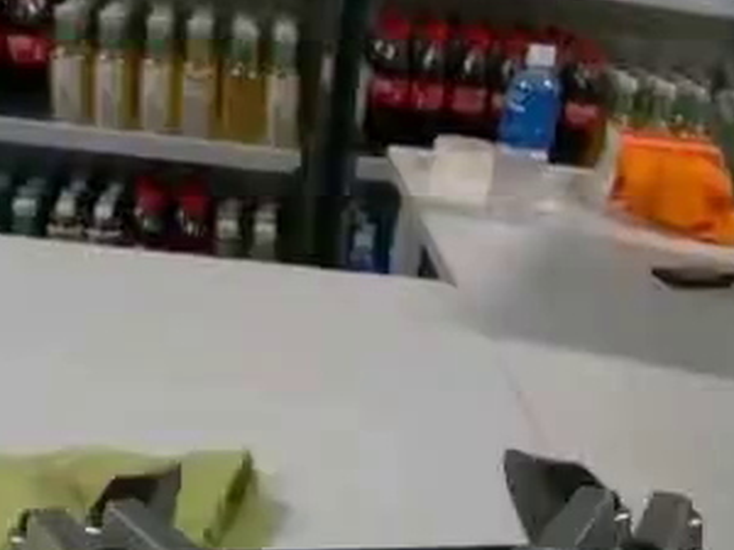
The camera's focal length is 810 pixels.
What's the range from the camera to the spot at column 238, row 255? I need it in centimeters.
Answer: 149.1 cm.
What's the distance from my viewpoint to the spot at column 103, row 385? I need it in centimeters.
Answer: 49.9 cm.
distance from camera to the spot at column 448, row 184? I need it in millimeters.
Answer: 1129 mm.
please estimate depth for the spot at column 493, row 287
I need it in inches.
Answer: 30.4 in.
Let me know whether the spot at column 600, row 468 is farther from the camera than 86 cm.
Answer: No.
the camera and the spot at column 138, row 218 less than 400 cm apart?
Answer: Yes.
